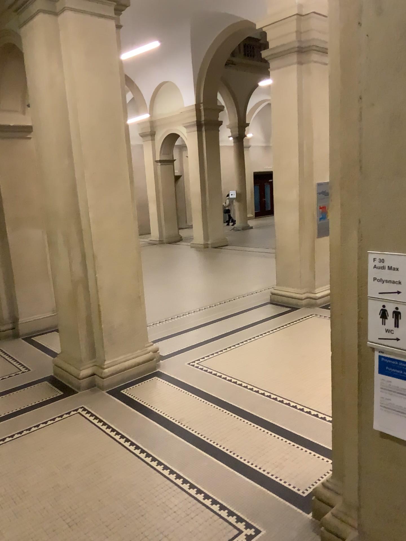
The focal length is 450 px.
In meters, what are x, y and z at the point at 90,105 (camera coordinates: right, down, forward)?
(-1.17, -1.67, 4.72)

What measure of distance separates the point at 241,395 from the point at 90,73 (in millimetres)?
3706

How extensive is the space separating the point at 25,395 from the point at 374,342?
3.89m

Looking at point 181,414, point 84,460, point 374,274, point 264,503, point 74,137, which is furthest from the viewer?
point 74,137

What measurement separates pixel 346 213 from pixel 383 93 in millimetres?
652

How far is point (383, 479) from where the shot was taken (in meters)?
2.17

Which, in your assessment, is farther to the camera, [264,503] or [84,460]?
[84,460]

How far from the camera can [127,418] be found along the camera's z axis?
13.9ft

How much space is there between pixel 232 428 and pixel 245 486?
77 cm

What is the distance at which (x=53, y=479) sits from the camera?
11.2 feet

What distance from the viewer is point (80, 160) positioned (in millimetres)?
4691

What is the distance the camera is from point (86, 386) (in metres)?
4.91

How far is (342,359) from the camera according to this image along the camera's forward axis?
2611 mm

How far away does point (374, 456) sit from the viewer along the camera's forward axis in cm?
221

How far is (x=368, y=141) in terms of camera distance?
1.98 meters

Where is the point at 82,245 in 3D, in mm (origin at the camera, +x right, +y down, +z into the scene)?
(-1298, -211, 4863)

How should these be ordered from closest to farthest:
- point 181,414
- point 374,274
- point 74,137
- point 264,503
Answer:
1. point 374,274
2. point 264,503
3. point 181,414
4. point 74,137

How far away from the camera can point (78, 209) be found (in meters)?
4.80

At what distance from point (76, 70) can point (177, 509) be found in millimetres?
4138

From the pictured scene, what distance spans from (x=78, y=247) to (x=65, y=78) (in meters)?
1.73

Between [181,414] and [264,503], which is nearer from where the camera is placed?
[264,503]

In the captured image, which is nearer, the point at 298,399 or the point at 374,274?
the point at 374,274

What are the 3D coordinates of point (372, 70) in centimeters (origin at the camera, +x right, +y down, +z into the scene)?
(73, -83, 191)
